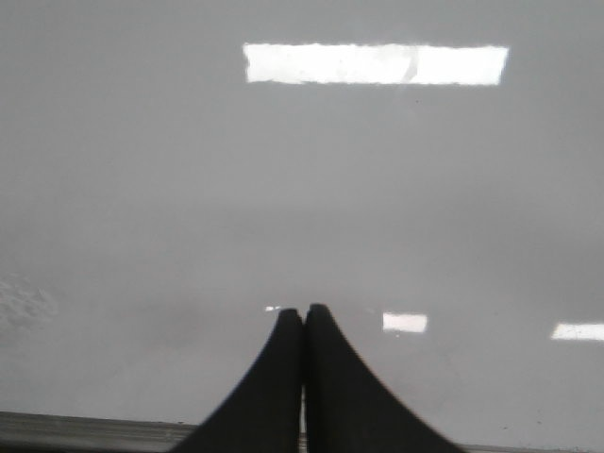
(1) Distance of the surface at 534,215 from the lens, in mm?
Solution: about 308mm
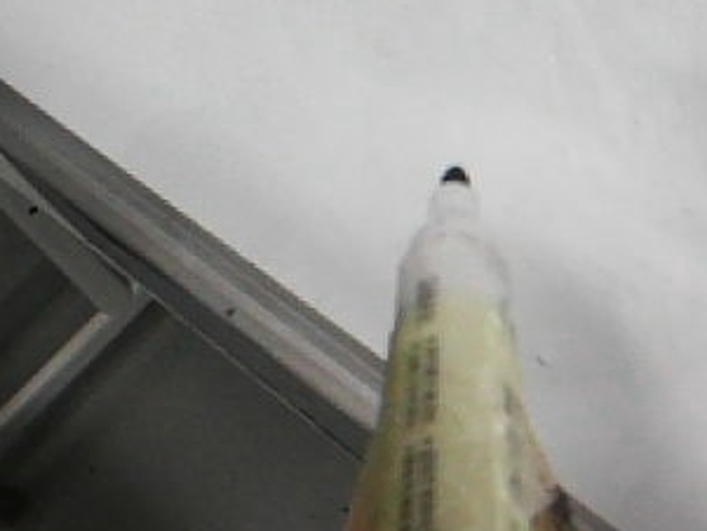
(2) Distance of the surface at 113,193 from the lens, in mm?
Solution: about 341mm
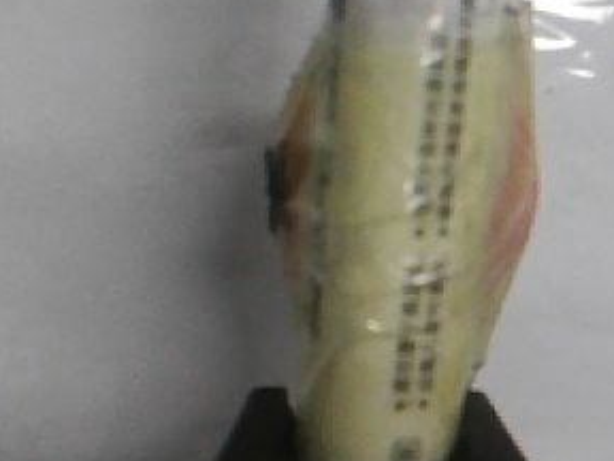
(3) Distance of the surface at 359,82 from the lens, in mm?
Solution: about 82mm
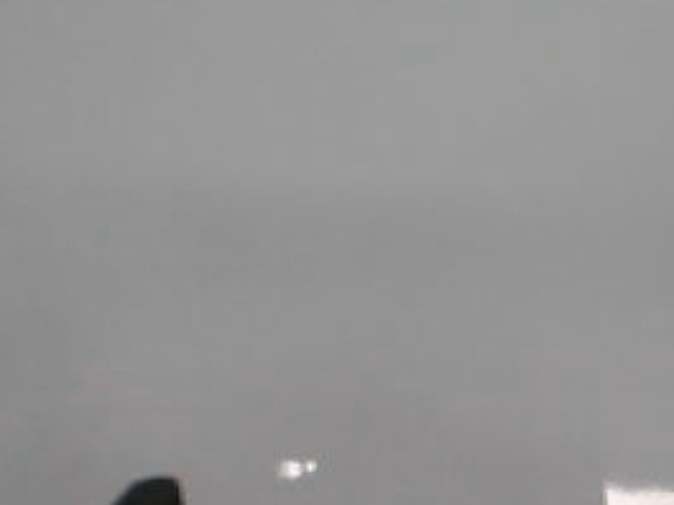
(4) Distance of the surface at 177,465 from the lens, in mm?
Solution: about 313mm
